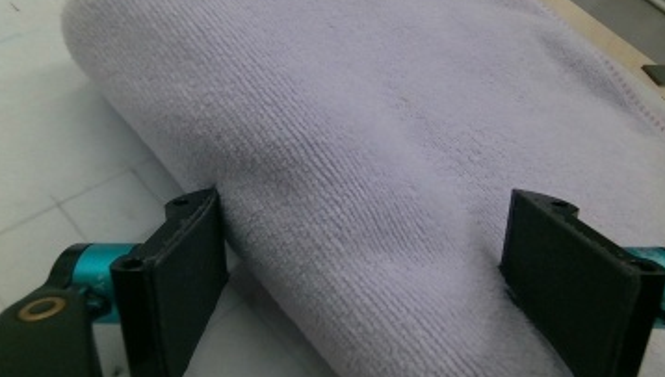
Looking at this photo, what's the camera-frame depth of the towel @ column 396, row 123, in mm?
It's 104mm away.
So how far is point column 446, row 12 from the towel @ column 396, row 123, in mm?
I'd say 91mm.
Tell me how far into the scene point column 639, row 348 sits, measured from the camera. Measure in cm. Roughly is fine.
I'd say 6cm.
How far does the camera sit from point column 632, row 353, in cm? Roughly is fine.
Maybe 6cm.
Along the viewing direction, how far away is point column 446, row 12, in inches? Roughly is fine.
Somewhere near 7in.
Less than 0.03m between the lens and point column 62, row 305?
no
